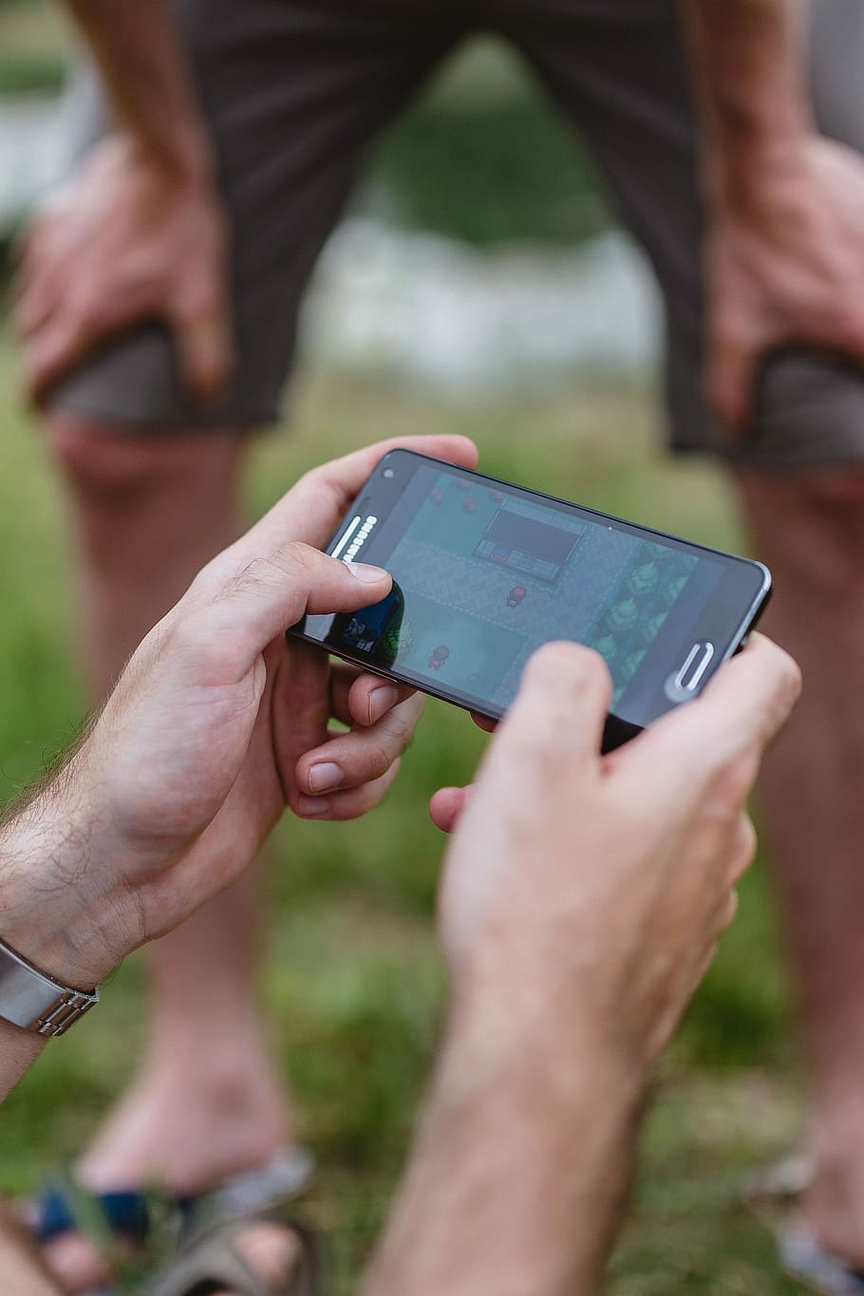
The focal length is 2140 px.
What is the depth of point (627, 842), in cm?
51.2
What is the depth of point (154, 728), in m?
0.593
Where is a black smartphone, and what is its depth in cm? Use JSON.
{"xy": [532, 593], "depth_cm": 61.7}
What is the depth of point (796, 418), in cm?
77.6
